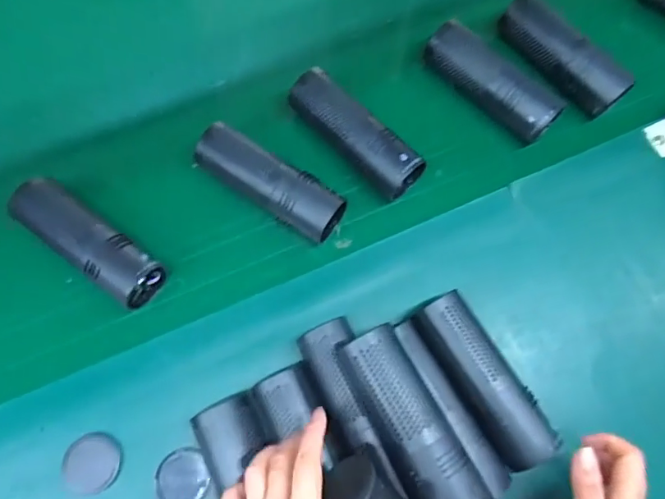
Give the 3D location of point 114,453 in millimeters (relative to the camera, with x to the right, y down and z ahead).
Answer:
(-205, 192, 474)

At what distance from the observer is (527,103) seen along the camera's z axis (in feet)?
1.80

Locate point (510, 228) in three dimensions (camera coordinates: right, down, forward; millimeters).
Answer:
(191, -23, 543)

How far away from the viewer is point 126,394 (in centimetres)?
49.5

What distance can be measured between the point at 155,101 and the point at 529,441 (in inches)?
21.34

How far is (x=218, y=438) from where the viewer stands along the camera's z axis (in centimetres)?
43.5

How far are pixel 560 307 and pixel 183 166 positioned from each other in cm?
43.8

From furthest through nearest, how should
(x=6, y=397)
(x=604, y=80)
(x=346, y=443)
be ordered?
(x=604, y=80) > (x=6, y=397) > (x=346, y=443)

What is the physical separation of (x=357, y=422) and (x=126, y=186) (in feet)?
1.17

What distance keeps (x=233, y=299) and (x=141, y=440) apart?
15.9 centimetres

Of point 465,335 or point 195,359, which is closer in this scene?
point 465,335

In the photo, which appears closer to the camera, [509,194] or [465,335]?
[465,335]

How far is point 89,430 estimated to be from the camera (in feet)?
1.57

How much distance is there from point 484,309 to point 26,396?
0.47m

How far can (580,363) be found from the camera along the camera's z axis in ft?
1.65

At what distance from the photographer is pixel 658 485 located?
26.04 inches

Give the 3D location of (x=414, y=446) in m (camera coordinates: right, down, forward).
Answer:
(0.062, 0.150, 0.385)

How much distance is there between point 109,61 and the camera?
23.83 inches

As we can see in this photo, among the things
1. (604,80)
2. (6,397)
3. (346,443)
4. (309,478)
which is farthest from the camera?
(604,80)

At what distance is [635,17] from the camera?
2.212 ft

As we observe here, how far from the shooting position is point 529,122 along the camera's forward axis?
1.792 ft

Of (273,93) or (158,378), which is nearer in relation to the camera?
(158,378)

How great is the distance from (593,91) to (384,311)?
34.3 centimetres
